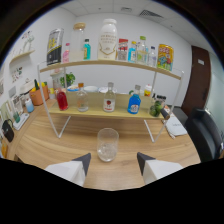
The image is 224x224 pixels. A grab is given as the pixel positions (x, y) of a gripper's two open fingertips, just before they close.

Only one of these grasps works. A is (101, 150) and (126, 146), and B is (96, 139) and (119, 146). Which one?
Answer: B

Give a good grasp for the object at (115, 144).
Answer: [[94, 140], [121, 142]]

